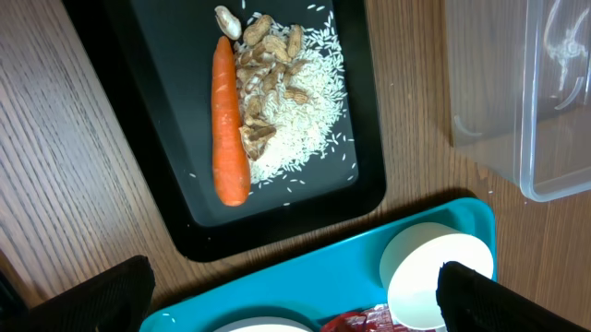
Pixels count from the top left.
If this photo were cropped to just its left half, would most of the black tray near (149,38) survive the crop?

yes

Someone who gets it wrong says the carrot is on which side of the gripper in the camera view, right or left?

right

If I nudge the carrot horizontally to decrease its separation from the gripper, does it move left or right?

right

